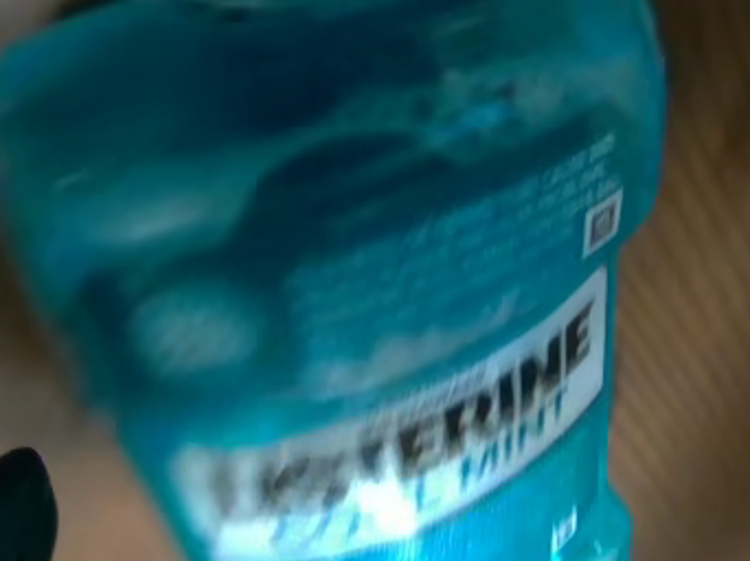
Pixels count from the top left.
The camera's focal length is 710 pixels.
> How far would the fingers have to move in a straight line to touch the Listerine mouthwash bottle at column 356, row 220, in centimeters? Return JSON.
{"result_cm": 4.0}
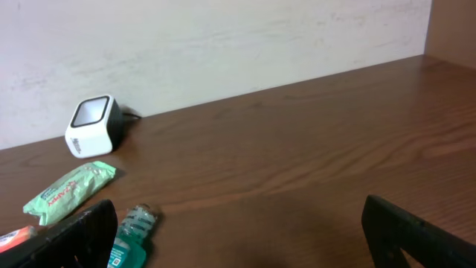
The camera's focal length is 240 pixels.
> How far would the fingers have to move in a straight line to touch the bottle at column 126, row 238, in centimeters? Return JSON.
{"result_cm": 22.2}
